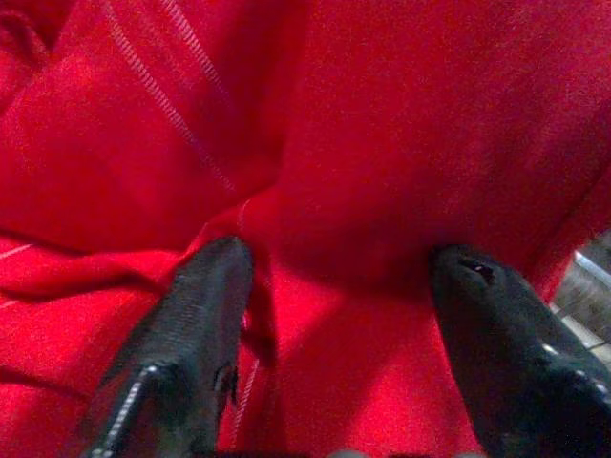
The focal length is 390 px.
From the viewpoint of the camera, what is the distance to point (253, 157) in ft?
0.340

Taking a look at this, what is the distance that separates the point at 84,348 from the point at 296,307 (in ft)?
0.186

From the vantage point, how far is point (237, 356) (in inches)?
3.21

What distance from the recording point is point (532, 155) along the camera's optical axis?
84mm

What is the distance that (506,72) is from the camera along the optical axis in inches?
3.00

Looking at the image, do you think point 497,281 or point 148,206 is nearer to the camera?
point 497,281

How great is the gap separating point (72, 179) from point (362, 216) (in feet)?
0.250

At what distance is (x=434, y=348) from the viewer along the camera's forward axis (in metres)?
0.099

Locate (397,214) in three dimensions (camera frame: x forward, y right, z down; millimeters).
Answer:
(94, 22, -4)

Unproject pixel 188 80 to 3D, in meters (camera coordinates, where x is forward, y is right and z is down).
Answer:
(0.092, -0.029, -0.035)

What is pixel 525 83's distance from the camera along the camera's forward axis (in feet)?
0.254

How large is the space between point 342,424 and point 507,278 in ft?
0.176

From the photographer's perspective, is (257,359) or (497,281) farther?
(257,359)

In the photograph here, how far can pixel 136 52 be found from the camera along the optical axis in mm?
88

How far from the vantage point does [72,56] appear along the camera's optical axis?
9.1 cm

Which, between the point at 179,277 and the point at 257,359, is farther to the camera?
the point at 257,359

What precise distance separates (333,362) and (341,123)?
62 mm

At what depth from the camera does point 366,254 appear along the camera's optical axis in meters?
0.102

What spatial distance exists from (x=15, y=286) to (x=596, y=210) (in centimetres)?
15.2

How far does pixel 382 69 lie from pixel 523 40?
27mm

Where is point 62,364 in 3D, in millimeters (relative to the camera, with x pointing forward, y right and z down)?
(97, -62, 34)
